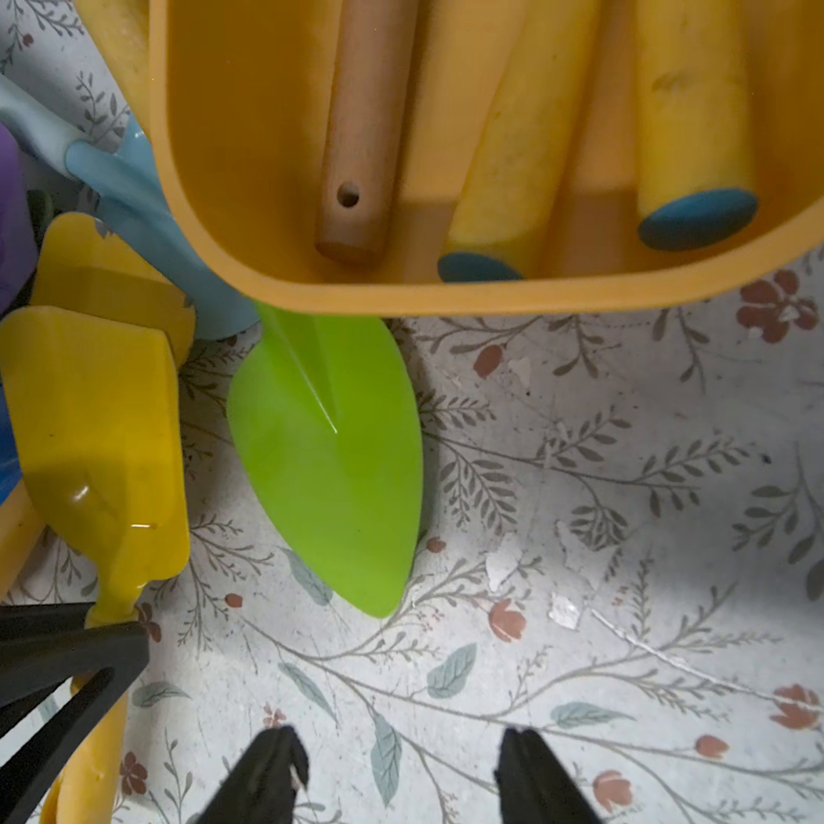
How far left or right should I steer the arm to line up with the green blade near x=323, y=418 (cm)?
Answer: left by 3 cm
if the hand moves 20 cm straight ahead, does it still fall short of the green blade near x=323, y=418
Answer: no
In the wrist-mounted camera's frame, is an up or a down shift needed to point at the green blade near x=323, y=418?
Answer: up
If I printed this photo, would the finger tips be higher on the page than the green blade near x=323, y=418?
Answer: no
